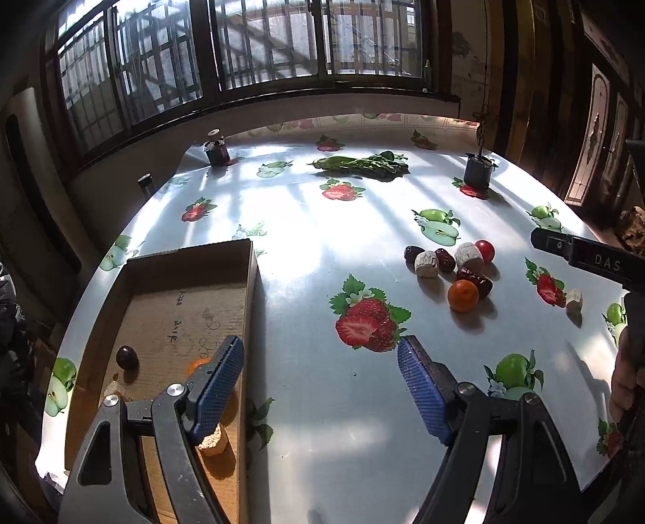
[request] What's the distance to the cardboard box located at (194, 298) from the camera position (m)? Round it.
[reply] roughly 0.26 meters
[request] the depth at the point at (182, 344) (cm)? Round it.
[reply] roughly 22 centimeters
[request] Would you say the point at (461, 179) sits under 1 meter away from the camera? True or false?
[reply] true
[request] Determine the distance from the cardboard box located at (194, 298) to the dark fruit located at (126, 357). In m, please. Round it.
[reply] roughly 0.11 meters
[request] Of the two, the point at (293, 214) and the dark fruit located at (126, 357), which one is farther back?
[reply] the point at (293, 214)
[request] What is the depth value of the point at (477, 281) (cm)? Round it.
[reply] roughly 23 centimeters
